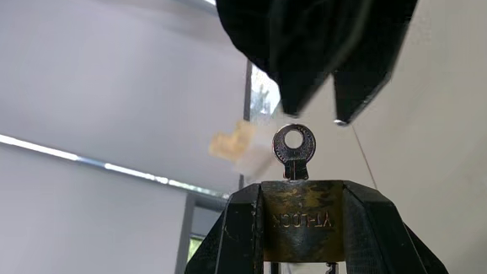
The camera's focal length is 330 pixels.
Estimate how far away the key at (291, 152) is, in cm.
11.5
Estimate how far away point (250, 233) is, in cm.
7.0
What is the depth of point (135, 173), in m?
0.961
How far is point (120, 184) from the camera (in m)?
0.910
